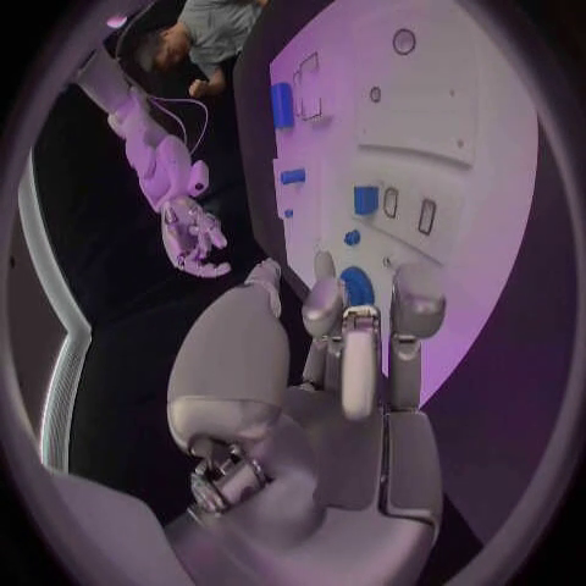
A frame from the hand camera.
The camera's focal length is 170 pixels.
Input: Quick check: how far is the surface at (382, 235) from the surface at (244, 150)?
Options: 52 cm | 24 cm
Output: 52 cm
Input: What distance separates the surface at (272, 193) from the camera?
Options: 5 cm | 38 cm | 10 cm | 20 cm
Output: 38 cm
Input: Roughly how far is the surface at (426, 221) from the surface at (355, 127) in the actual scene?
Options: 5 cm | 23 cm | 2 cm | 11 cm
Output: 11 cm
